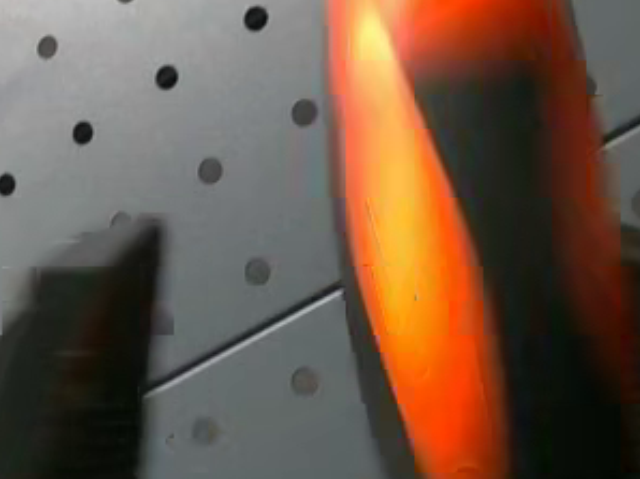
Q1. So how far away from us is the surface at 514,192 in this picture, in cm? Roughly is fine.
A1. Roughly 7 centimeters

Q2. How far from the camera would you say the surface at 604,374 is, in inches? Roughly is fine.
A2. Roughly 3 inches

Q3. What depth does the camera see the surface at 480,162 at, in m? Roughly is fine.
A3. Roughly 0.07 meters

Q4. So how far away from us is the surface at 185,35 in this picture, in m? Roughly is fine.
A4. Roughly 0.20 meters

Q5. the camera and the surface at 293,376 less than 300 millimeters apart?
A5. Yes

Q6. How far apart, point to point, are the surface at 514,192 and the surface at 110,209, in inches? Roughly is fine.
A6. Roughly 6 inches

